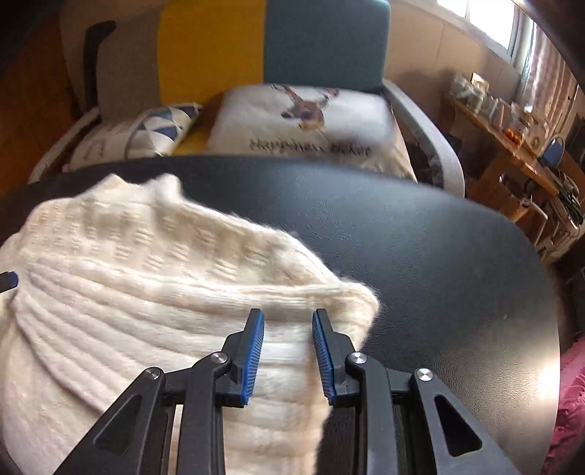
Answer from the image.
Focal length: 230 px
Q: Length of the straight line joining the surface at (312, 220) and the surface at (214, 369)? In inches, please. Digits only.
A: 6.1
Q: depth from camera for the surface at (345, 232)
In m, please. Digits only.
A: 0.193
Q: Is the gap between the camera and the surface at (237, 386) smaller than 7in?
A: yes
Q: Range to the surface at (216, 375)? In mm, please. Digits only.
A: 69
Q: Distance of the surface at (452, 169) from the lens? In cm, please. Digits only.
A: 30.2
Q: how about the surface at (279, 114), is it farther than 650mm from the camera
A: no
